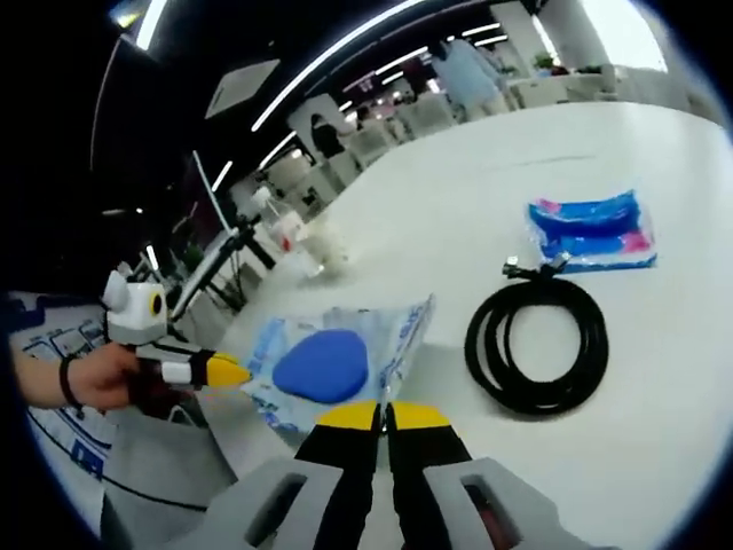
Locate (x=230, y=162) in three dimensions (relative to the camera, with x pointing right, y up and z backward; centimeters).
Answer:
(-296.3, 252.7, -379.6)

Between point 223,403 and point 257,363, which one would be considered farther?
point 223,403

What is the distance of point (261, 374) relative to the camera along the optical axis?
0.716 feet

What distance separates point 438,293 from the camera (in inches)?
9.16

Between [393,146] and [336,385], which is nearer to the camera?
[336,385]

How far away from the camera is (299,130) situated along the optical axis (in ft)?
12.085

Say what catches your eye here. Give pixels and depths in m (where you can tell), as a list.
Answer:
- wipes pack (326,364): 0.180 m
- black cable coil (538,344)
- small blue packet (590,235)

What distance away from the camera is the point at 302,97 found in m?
3.275

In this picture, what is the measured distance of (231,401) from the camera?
0.943 feet

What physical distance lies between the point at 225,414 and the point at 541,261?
1.457 feet

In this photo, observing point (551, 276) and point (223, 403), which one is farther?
point (223, 403)

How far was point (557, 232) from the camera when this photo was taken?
17.7 centimetres

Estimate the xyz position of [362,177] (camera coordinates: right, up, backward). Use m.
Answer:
(-0.054, 0.409, -0.841)

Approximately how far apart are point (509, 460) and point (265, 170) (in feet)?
16.940

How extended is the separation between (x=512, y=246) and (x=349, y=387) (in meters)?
0.202

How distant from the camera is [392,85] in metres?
2.377

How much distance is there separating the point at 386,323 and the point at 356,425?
99mm

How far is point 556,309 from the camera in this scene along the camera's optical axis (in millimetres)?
149
